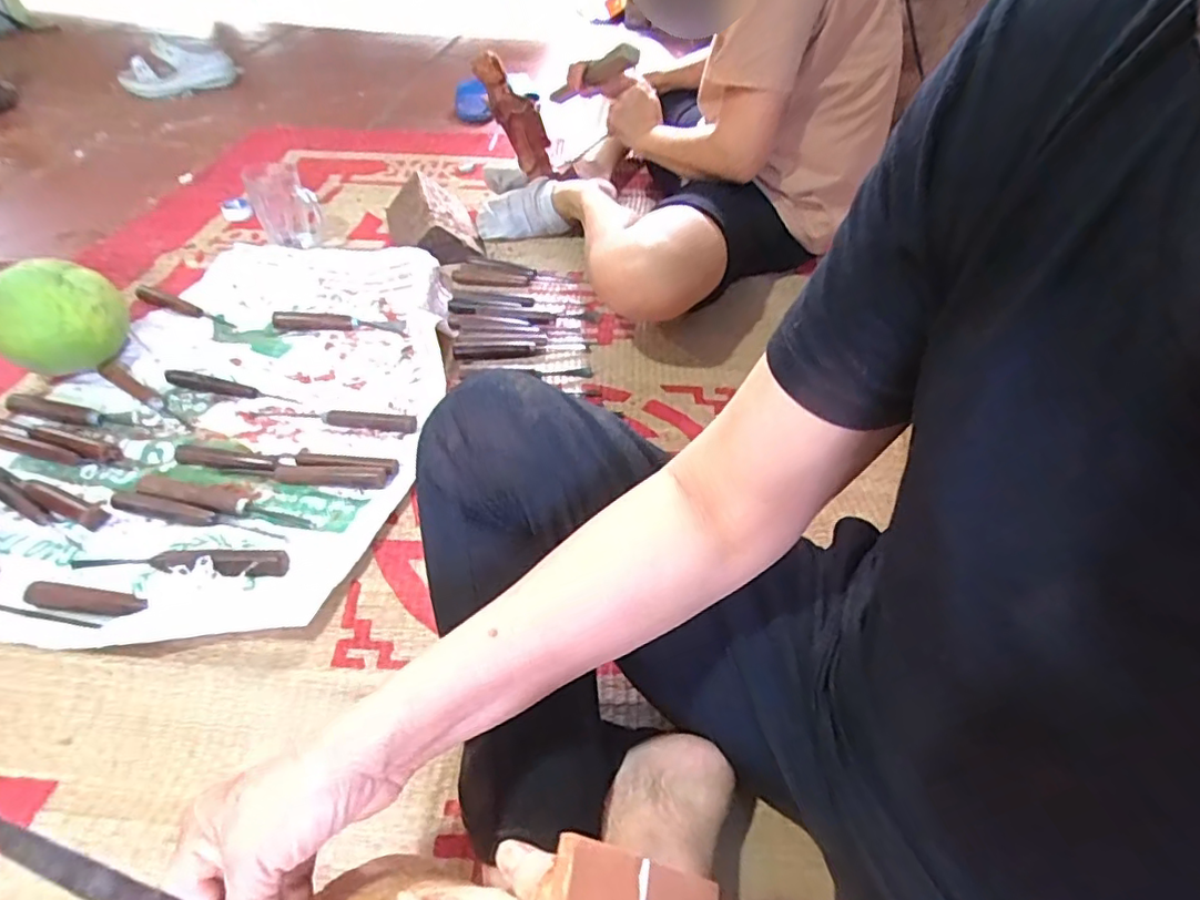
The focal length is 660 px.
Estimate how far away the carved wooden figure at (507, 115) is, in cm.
101.8
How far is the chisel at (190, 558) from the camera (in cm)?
59.3
